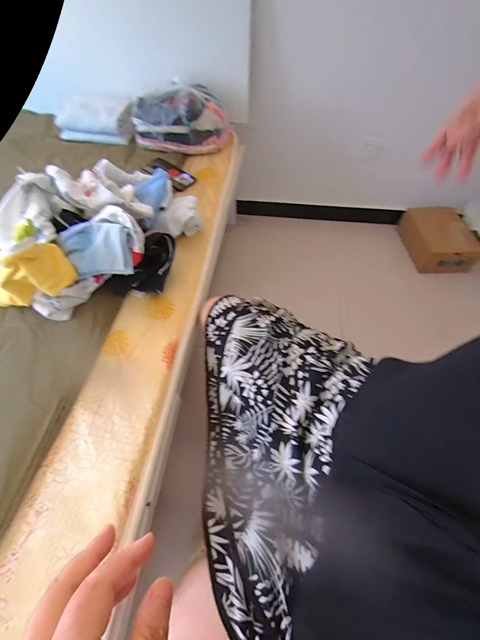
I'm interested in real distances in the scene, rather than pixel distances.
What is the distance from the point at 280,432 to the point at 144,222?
548mm

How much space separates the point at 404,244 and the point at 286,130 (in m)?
0.664

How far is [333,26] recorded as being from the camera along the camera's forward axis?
0.567 m

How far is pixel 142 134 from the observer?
34.80 inches

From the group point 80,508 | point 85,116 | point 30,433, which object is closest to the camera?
point 80,508

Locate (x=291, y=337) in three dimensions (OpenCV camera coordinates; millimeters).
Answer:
(95, 33, 539)

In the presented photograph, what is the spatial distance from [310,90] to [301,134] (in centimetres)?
16.4

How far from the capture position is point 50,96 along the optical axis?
40.88 inches

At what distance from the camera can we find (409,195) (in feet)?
3.743

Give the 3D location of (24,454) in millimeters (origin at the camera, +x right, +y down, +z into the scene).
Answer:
(-338, 211, 453)

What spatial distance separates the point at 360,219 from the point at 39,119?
4.301 ft

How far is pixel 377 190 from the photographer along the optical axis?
115.2 cm

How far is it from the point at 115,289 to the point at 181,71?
0.885 metres

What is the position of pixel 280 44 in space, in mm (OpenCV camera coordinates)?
(107, -720, 755)

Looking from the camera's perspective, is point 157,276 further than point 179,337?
Yes

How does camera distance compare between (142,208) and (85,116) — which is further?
(85,116)

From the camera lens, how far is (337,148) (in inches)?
38.21

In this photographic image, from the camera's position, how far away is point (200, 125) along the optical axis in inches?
33.06

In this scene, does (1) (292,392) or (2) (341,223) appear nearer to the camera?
(1) (292,392)

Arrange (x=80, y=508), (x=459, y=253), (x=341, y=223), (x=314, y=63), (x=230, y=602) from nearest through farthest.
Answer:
(x=230, y=602)
(x=80, y=508)
(x=314, y=63)
(x=459, y=253)
(x=341, y=223)

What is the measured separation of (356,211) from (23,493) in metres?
1.416

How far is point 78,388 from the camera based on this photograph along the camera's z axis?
1.707ft

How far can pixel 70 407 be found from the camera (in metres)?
0.503
